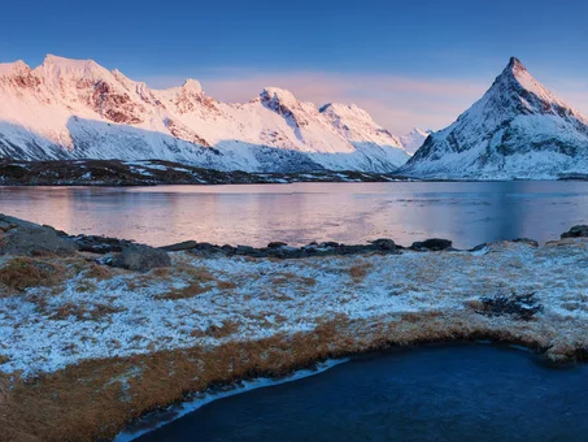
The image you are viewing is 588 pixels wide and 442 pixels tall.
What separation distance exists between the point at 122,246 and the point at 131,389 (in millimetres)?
33552

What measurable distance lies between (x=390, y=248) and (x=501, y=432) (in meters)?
29.9

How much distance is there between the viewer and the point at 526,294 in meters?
26.2

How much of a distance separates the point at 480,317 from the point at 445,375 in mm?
5699

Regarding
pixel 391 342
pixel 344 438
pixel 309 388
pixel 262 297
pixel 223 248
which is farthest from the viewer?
pixel 223 248

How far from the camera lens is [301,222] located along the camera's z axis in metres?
79.5

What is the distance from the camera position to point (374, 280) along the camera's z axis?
97.1ft

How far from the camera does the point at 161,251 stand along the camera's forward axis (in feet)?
102

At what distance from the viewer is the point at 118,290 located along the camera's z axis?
24.9m

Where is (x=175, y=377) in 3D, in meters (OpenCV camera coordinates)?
(-4.07, 5.43, 17.94)

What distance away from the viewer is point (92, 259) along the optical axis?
33238 mm

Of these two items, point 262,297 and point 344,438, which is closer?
point 344,438

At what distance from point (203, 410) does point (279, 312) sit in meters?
7.45

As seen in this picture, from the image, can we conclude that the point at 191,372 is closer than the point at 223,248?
Yes

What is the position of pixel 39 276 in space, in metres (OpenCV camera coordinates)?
(-12.07, 2.65, 25.22)

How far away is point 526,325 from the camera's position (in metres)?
22.4

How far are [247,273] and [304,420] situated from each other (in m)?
15.4

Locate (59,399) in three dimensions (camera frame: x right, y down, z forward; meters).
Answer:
(-7.00, 5.35, 15.72)

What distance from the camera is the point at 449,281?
29.2m

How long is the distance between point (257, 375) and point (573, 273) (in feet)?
68.8

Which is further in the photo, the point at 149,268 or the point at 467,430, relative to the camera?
the point at 149,268

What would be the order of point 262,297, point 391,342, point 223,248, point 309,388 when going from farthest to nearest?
point 223,248, point 262,297, point 391,342, point 309,388

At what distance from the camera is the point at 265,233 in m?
66.9
